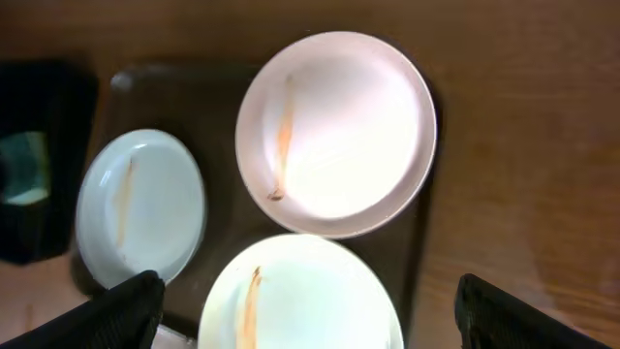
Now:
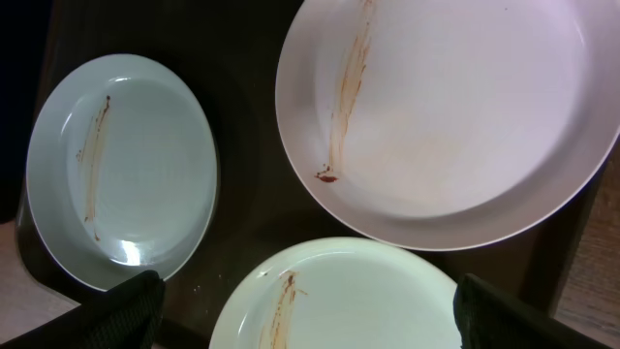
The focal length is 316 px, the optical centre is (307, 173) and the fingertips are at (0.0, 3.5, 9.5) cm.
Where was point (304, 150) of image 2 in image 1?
[259, 180]
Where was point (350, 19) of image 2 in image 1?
[280, 96]
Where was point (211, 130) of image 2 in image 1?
[200, 176]
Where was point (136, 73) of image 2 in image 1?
[151, 141]
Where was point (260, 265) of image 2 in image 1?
[233, 259]
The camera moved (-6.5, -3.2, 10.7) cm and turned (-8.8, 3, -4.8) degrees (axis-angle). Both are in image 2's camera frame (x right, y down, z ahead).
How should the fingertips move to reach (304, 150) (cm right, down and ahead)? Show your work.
Same point in image 1: (259, 180)
Lens distortion: small
Without the rotation = (259, 180) rotated by (8.8, -3, 4.8) degrees = (243, 126)
Disparity in x = 243 - 304 = -61 px
Pixels from centre = 243 - 307 = -64 px
Depth = (focal length * move right - pixels from centre * move ahead) / disparity = (316 * (-6.5) - (-64) * 10.7) / (-61) = (-2054 - (-684.8)) / (-61) = -1369.2 / (-61) = 22.4 cm
Right of the camera = (x - centre x) * depth / focal length = (304 - 307) * 22.4 / 316 = -0.2 cm
Down from the camera = (y - centre y) * depth / focal length = (150 - 173) * 22.4 / 316 = -1.6 cm
Offset = (right, down, depth) - fingertips = (-0.2, -1.6, 22.4) - (0.0, 3.5, 9.5) = (-0.2, -5.1, 12.9) cm
Is that point where the fingertips would close? no
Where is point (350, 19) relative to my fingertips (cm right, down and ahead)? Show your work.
Same point in image 1: (280, 96)
Lens distortion: small
Without the rotation = (280, 96) rotated by (8.8, -3, 4.8) degrees = (270, 39)
Disparity in x = 270 - 350 = -80 px
Pixels from centre = 270 - 307 = -37 px
Depth = (focal length * move right - pixels from centre * move ahead) / disparity = (316 * (-6.5) - (-37) * 10.7) / (-80) = (-2054 - (-395.9)) / (-80) = -1658.1 / (-80) = 20.7 cm
Right of the camera = (x - centre x) * depth / focal length = (350 - 307) * 20.7 / 316 = 2.8 cm
Down from the camera = (y - centre y) * depth / focal length = (19 - 173) * 20.7 / 316 = -10.1 cm
Offset = (right, down, depth) - fingertips = (2.8, -10.1, 20.7) - (0.0, 3.5, 9.5) = (2.8, -13.6, 11.2) cm
Is that point where the fingertips would close? no
